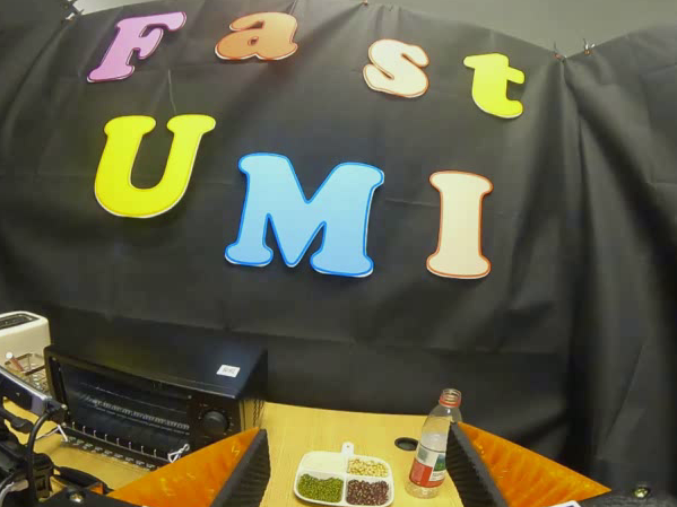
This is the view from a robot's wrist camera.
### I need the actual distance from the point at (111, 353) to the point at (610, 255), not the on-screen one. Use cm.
Looks like 99.3 centimetres.

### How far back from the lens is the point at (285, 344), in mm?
758 millimetres from the camera.

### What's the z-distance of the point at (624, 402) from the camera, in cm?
Estimated at 51.2 centimetres.

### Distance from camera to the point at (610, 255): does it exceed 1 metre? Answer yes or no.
No.

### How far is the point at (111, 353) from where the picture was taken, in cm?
About 45.9 centimetres.

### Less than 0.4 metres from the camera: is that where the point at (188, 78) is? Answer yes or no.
No.

